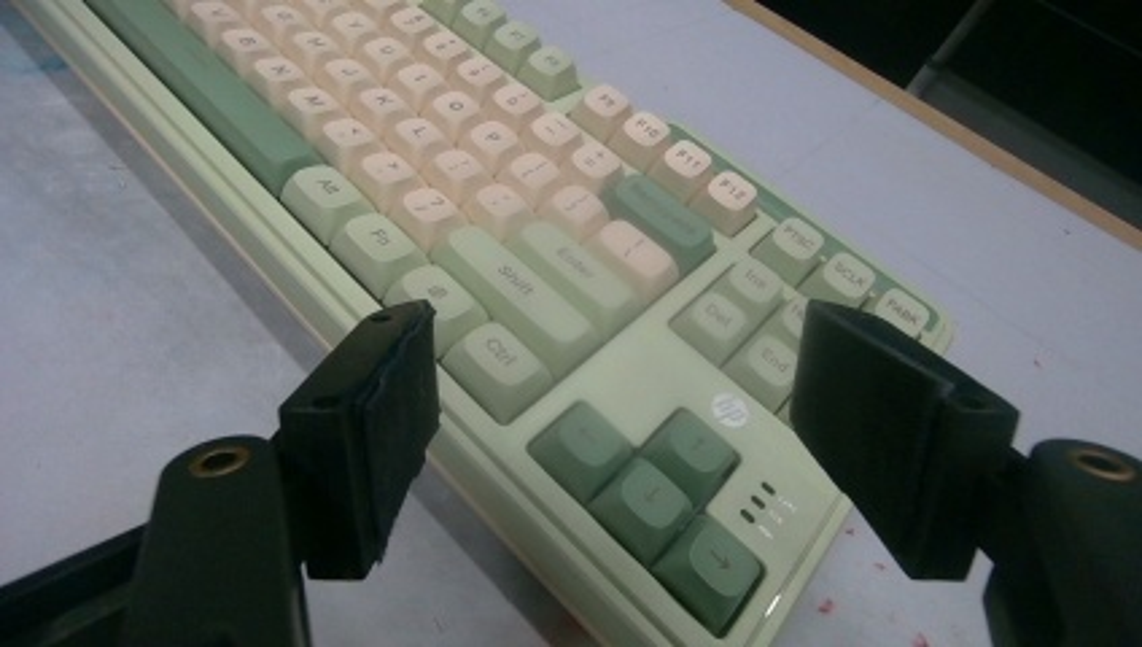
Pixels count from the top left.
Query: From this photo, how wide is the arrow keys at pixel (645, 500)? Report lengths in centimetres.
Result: 1.8
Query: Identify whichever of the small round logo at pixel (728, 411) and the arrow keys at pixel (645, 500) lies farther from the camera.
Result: small round logo
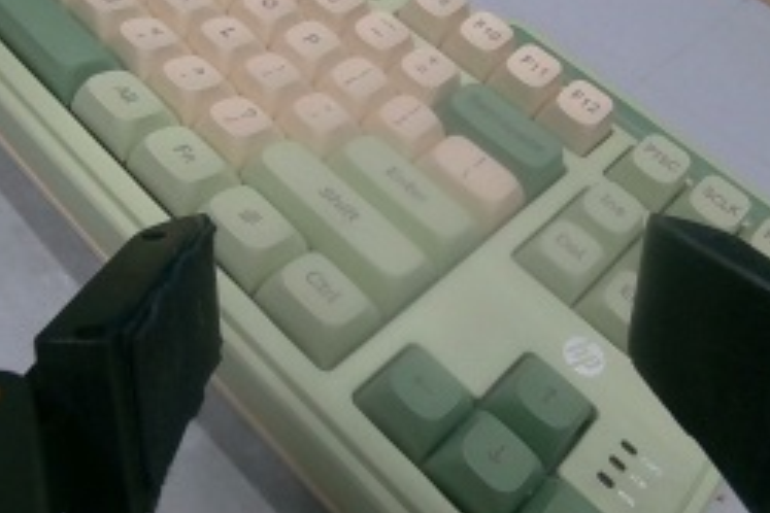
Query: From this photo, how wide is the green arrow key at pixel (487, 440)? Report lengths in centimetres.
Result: 1.8
